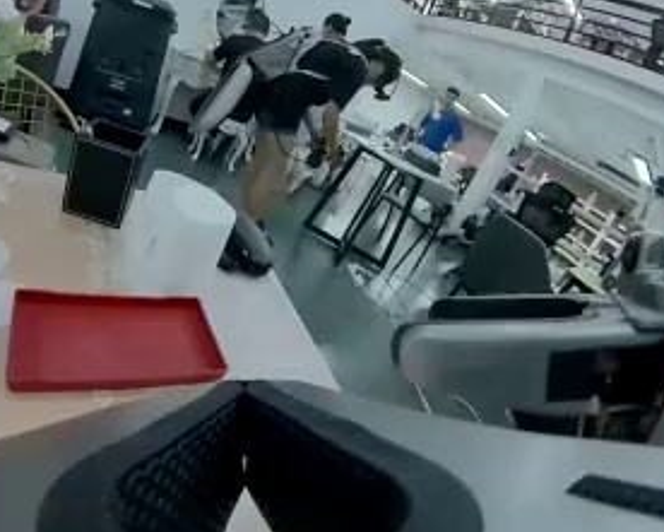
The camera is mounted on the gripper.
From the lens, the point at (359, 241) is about 105.9 inches away.
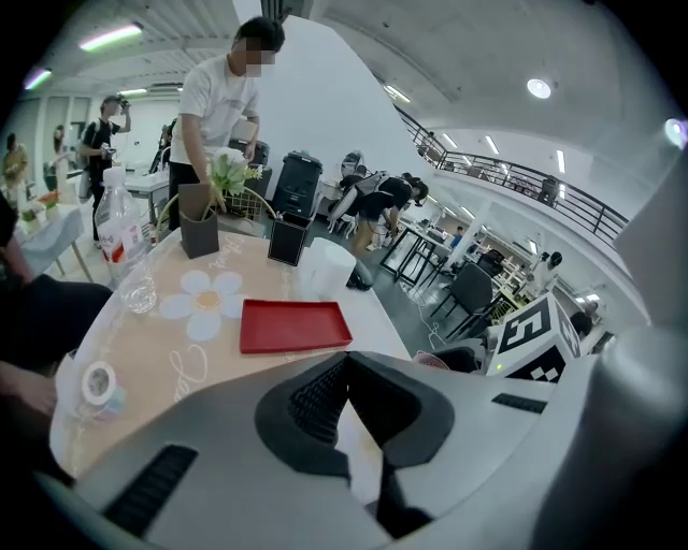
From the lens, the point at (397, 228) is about 66.4 inches away.
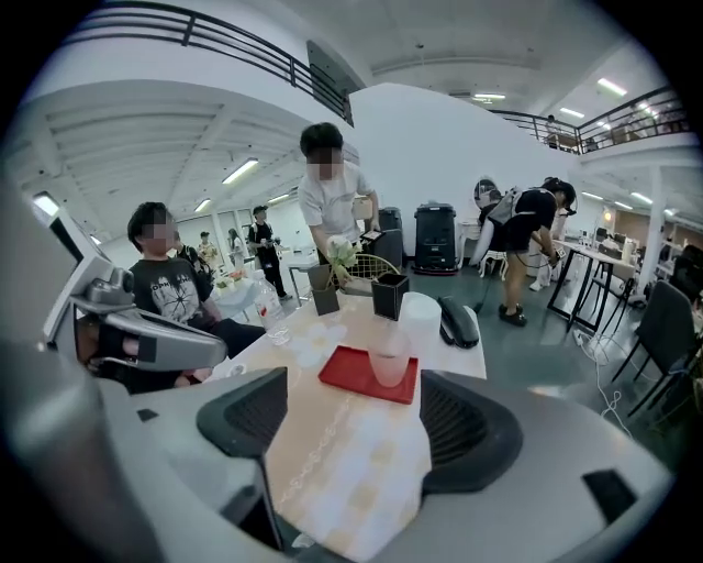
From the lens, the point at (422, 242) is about 91.2 inches away.
